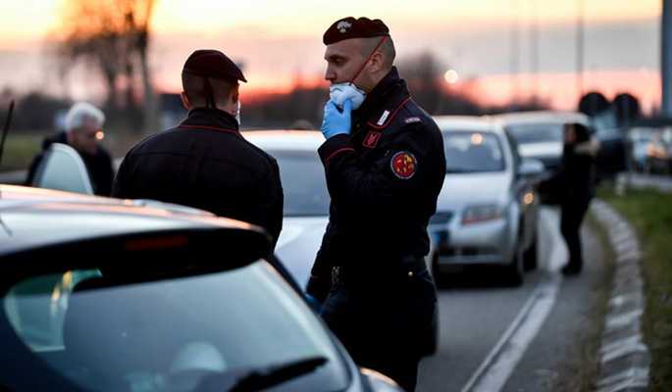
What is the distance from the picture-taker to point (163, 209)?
145 inches

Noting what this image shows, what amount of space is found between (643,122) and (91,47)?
2455cm

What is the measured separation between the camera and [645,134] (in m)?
71.8

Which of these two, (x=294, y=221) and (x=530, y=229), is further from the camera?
(x=530, y=229)

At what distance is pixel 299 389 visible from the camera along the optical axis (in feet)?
11.0

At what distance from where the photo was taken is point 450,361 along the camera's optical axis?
9500 millimetres

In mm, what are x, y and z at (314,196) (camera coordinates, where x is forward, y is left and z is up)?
(9352, 139, -3)

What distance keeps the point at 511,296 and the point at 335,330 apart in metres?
8.60

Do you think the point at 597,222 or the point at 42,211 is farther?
the point at 597,222

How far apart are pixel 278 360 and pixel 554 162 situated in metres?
24.2

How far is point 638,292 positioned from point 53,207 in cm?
903

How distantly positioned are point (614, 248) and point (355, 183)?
44.0 ft

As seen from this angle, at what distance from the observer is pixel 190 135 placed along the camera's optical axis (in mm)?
5285

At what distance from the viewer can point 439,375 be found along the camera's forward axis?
29.1 ft

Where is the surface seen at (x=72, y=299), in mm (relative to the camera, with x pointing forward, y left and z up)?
(3232, 586, -230)

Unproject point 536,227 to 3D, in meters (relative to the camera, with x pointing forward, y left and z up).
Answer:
(16.12, -2.22, -0.35)

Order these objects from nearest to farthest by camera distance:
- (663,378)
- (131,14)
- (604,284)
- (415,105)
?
(415,105) → (663,378) → (604,284) → (131,14)

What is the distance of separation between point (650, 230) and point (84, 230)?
48.4 feet

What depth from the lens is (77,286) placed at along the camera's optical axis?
3.23 m

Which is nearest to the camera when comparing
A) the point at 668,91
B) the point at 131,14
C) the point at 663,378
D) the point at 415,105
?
the point at 415,105

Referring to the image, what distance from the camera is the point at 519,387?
845 centimetres

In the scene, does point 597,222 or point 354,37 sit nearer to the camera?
point 354,37

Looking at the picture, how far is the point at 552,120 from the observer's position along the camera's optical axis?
96.8ft
